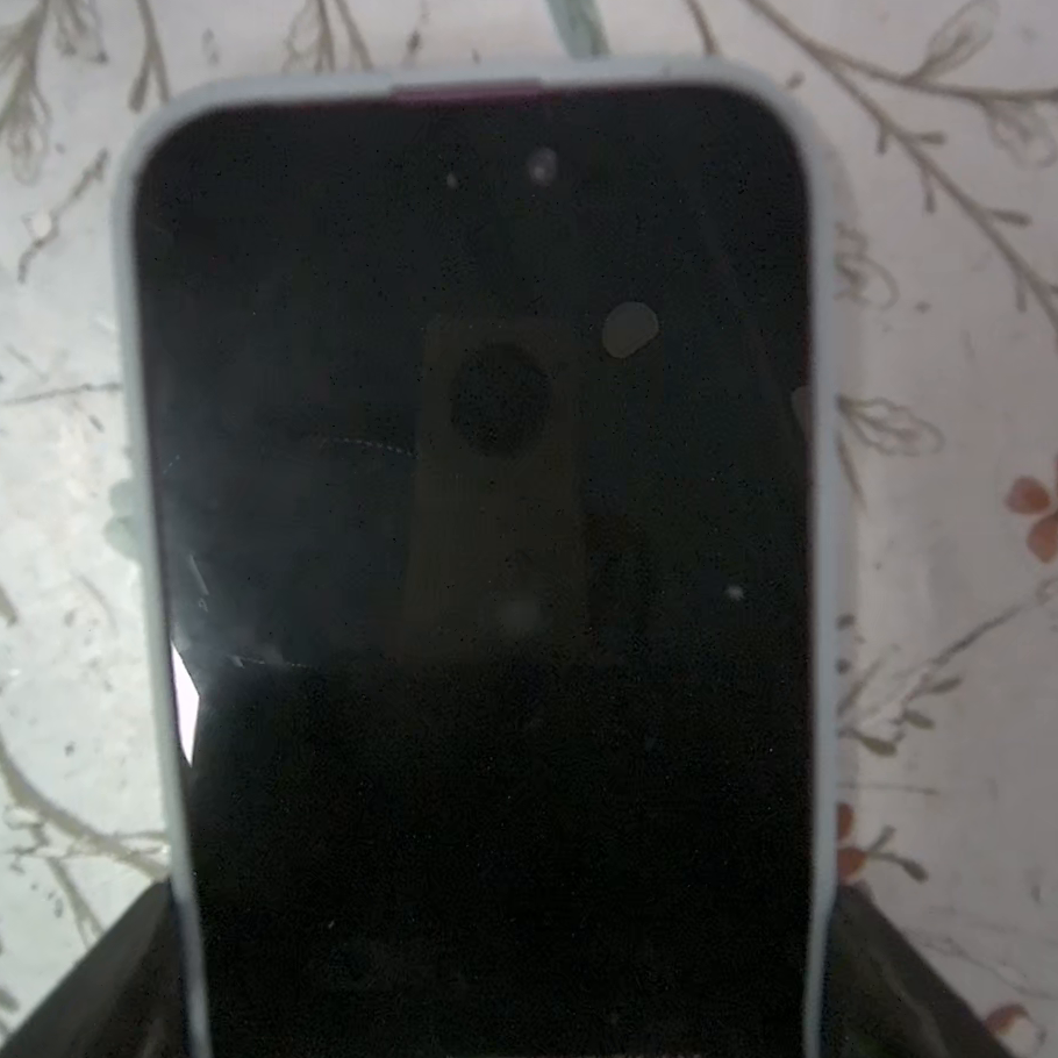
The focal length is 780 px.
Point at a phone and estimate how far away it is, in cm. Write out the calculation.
Location: (472, 294)
Edges: (151, 635), (830, 627)
Apparent size = sqrt((830 - 151)**2 + (635 - 627)**2) = 679 px
True size ~ 7.7 cm
Distance = focal length * true size / apparent size = 780 * 7.7 / 679 = 8.8 cm
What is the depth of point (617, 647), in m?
0.088
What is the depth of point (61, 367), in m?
0.091
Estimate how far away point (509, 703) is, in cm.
8.8
